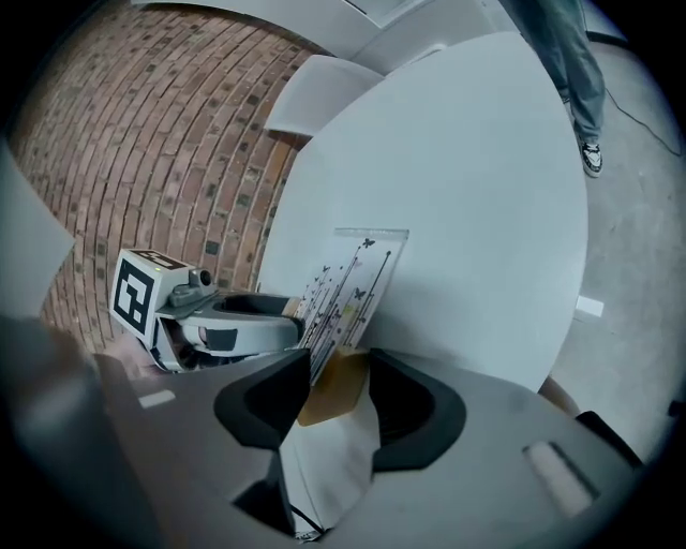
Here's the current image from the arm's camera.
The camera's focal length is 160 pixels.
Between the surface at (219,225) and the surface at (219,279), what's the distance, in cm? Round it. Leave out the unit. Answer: 18
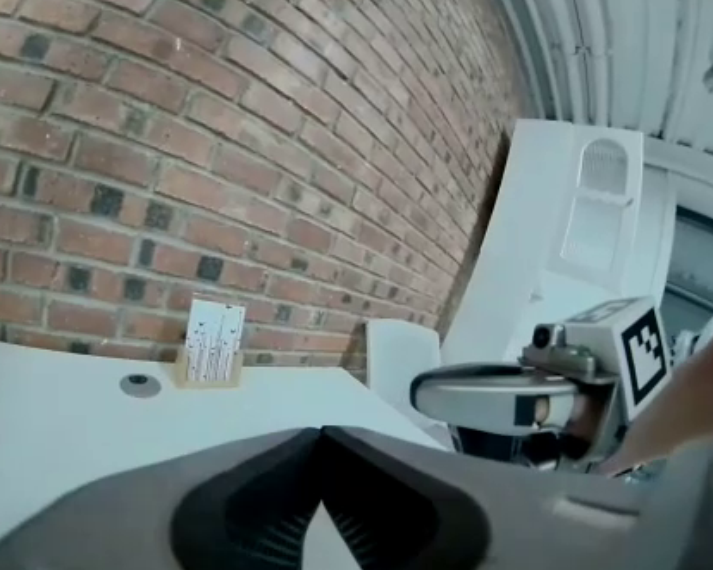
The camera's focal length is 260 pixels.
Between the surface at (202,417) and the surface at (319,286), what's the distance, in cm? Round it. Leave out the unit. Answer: 36
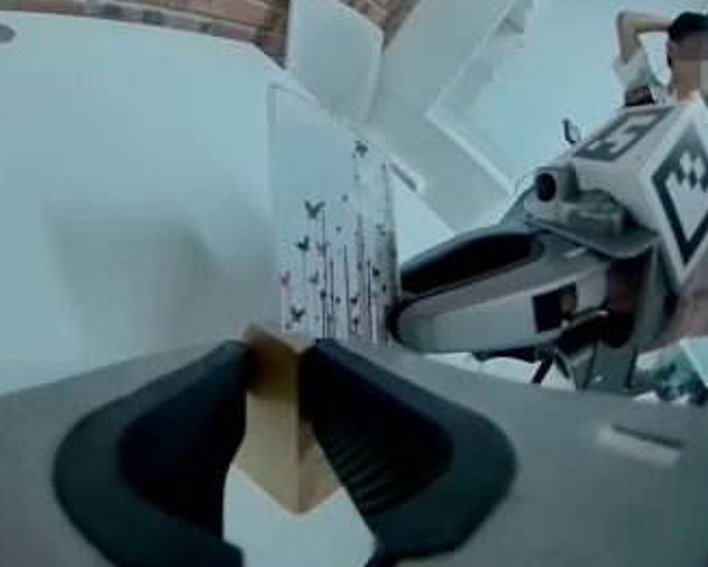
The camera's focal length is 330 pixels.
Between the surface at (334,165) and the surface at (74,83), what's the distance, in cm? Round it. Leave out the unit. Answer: 29
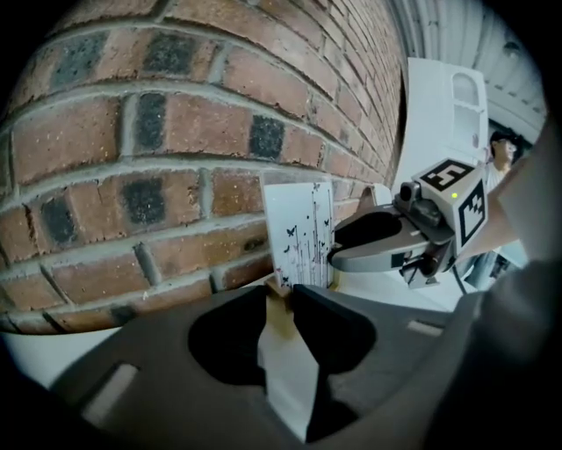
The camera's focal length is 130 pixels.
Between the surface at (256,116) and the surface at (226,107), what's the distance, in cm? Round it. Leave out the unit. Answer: 3
